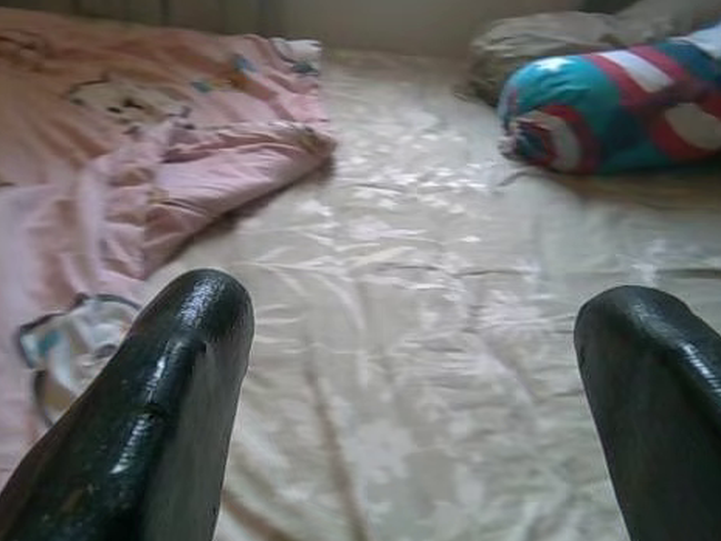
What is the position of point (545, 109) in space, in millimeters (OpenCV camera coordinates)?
(303, -265, 1019)

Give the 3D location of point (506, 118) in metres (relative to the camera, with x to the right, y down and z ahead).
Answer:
(0.259, -0.270, 1.105)

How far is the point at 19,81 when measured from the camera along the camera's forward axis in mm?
957

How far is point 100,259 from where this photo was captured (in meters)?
0.620

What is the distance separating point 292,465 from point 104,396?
464 mm

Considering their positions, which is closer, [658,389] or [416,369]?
[658,389]

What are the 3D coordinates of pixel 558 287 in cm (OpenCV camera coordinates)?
(25.6, 2.2, 79.9)

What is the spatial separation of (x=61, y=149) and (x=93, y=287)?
1.072ft

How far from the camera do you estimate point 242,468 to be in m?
0.494

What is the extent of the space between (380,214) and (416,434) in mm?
387

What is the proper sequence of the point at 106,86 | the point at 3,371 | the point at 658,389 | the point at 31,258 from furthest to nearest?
the point at 106,86 → the point at 31,258 → the point at 3,371 → the point at 658,389

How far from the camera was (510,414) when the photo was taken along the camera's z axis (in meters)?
0.601

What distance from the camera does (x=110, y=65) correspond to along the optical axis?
1.063 m

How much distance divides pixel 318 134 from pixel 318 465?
542 millimetres

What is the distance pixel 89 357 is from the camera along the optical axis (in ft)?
1.735

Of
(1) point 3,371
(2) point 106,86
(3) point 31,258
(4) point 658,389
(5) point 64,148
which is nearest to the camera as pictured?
(4) point 658,389

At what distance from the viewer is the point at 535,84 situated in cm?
103.7

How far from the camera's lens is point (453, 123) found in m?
1.195

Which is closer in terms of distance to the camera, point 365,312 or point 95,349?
point 95,349

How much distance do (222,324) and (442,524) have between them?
0.452 metres

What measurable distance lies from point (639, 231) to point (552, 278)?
23.2 centimetres

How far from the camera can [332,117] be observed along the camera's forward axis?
3.667 ft

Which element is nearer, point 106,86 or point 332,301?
point 332,301
